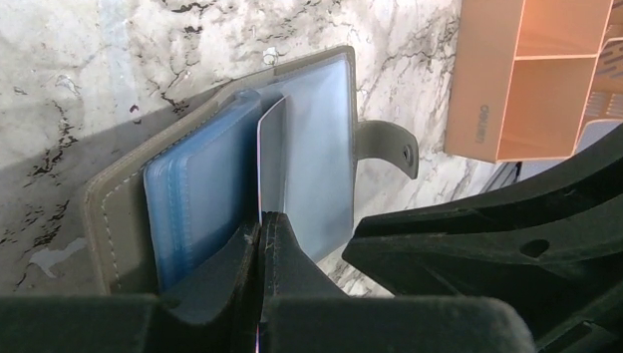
Report the depth value at the card holder near (118, 212). Measure in metres. -> 0.096
How far back from the lens is pixel (428, 271) in metres? -> 0.186
Between the tab clasp near (392, 148) and the credit card near (270, 158), which is nearer the lens? -> credit card
Where along the depth axis is pixel (574, 242), counting from the camera in metres? -> 0.148
Guess how far pixel (467, 32) is from the lens. Measure in metres. -> 0.329
